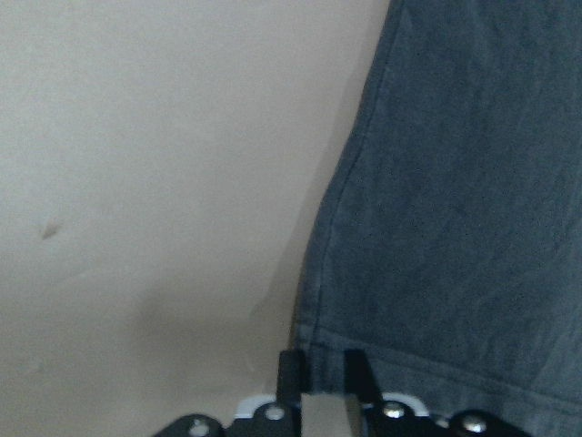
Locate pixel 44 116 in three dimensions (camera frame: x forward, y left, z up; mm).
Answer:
(146, 85, 36)

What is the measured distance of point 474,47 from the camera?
8.32 inches

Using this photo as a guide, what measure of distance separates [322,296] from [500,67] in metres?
0.151

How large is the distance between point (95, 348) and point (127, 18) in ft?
0.399

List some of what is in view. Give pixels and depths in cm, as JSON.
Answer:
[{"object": "clothes", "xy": [455, 228], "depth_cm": 20.8}]

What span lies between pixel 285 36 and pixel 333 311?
0.121 metres

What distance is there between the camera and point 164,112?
0.529ft

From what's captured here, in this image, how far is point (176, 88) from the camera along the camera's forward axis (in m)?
0.164

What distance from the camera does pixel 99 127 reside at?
0.152 meters

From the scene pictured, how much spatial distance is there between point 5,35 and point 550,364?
0.939 ft

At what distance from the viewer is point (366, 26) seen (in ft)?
0.656

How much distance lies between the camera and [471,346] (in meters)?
0.209

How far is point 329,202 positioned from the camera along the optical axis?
0.601 ft

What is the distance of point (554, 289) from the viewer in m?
0.227

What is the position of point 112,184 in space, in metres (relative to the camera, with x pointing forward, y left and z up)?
(0.152, 0.064, 0.013)

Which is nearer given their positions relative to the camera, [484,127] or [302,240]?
[302,240]

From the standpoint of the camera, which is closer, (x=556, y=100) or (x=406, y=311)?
(x=406, y=311)

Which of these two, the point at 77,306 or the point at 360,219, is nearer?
the point at 77,306
